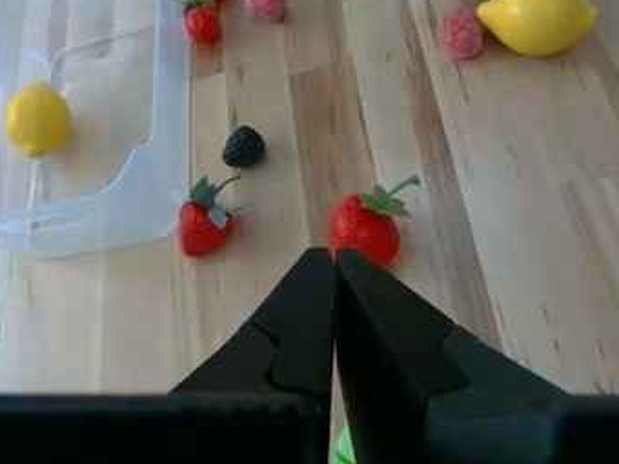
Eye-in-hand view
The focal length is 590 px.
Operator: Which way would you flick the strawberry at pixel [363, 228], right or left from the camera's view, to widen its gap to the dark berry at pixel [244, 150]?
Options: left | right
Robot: right
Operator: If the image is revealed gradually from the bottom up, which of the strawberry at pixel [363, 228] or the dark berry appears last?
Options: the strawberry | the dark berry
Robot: the dark berry
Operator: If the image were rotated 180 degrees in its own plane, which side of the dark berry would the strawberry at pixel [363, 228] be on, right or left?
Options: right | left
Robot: left
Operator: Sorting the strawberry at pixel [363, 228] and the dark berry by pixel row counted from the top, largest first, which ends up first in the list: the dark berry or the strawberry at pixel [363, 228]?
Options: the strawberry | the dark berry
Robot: the strawberry
